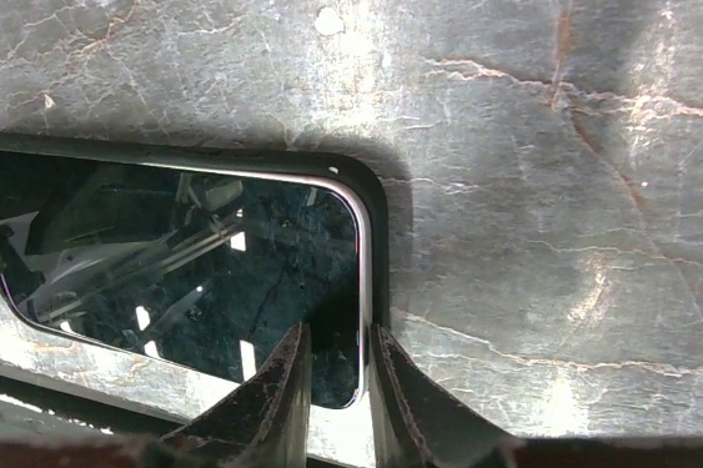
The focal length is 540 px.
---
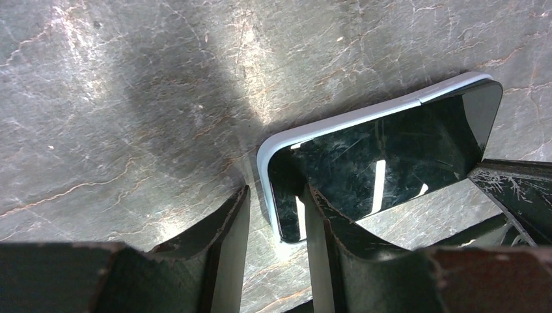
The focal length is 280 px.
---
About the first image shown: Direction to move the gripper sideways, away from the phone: right.
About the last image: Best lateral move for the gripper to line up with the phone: right.
